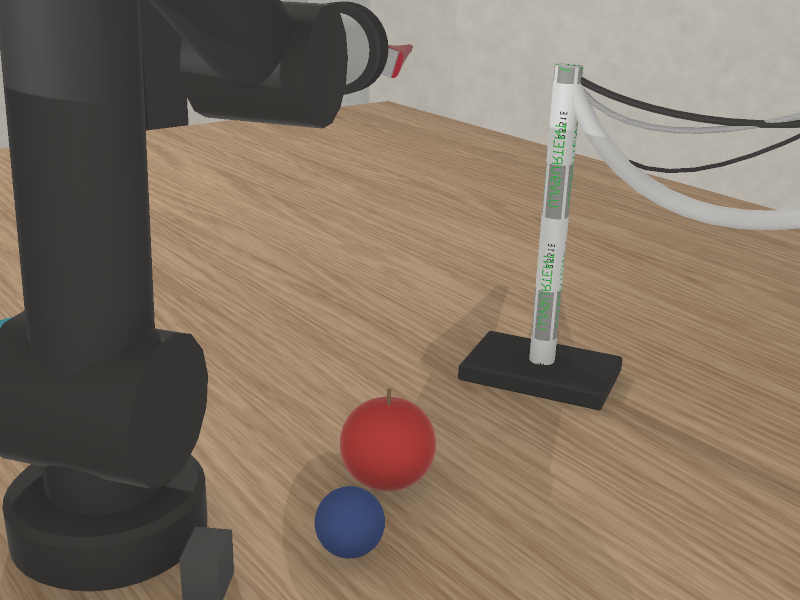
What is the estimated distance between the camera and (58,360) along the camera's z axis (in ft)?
1.594

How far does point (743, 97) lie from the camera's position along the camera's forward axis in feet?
9.868

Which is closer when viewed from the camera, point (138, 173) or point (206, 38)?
point (138, 173)

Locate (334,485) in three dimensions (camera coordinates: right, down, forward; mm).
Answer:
(-42, 118, 613)

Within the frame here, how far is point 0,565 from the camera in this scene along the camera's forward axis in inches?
20.94

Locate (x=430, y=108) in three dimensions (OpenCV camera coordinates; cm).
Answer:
(10.3, -64.9, 326.7)

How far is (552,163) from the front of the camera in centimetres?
68.7

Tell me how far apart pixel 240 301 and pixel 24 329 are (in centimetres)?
38.1

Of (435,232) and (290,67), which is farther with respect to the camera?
(435,232)

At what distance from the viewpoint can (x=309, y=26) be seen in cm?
63.4

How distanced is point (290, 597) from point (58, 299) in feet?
0.646

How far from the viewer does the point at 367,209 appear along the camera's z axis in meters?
1.157

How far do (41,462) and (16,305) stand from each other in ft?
1.281

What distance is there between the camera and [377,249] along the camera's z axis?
102.6cm

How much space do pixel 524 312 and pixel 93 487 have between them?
46.8cm

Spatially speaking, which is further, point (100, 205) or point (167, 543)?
point (167, 543)

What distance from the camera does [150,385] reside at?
490 millimetres
